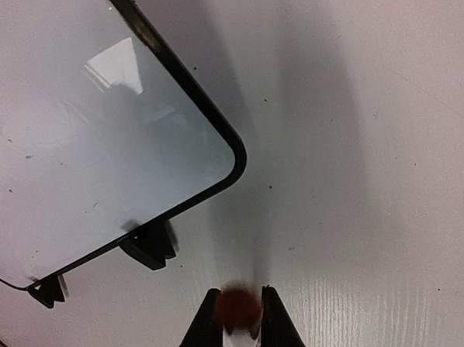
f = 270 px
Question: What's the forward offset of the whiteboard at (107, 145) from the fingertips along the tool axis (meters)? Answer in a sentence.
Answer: The forward offset of the whiteboard at (107, 145) from the gripper's fingertips along the approach axis is 0.044m.

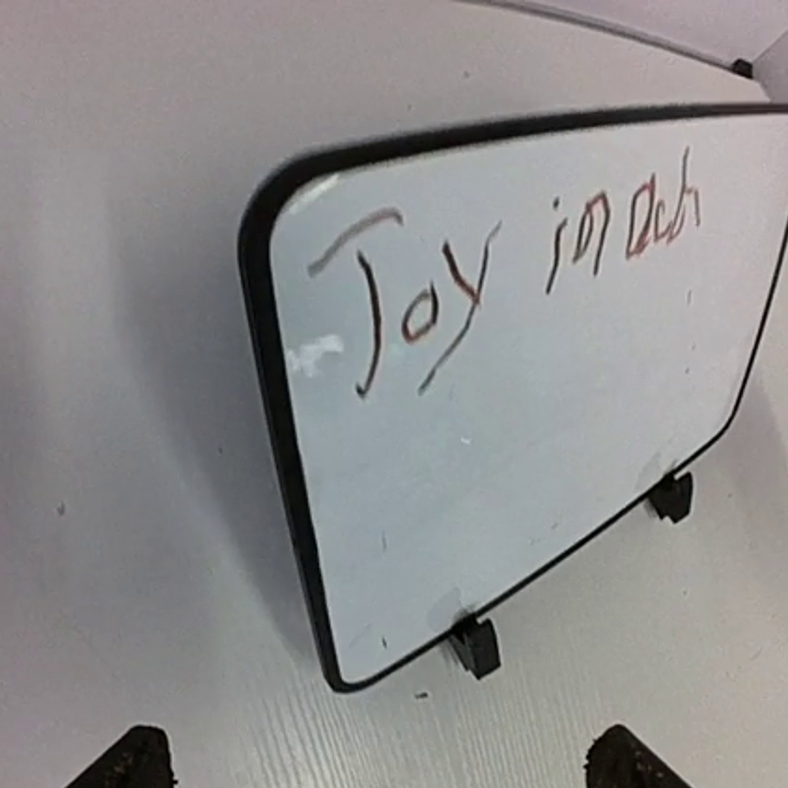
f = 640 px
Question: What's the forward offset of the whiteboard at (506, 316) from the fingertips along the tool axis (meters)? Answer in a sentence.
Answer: The forward offset of the whiteboard at (506, 316) from the gripper's fingertips along the approach axis is 0.115m.

